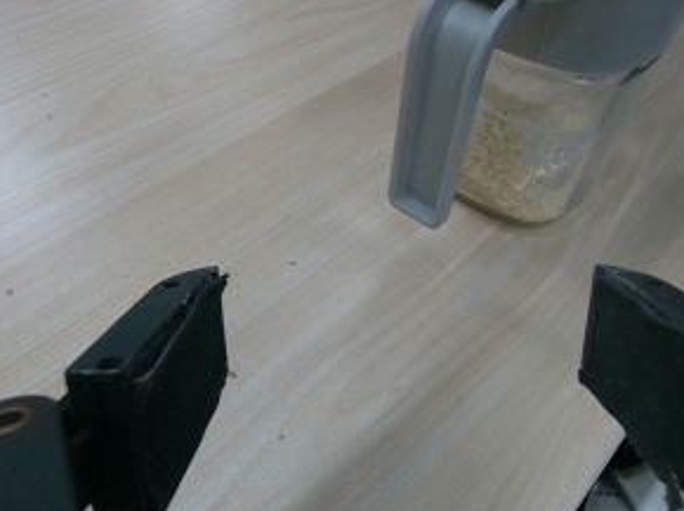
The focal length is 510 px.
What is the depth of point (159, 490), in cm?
7.2
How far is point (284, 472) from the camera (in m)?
0.146
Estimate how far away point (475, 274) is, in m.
0.192
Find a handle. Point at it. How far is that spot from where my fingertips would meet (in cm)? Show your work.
Where the fingertips would meet: pixel (409, 293), depth ≈ 11.4 cm
Handle: pixel (468, 15), depth ≈ 13.3 cm
Forward = object depth − fingertip depth = 13.3 − 11.4 = 1.9 cm
Right of the fingertips ≈ 1.7 cm
Down from the fingertips ≈ -7.1 cm
Distance = √(forward² + right² + down²) = √(1.9² + 1.7² + (-7.1)²) = 7.5 cm
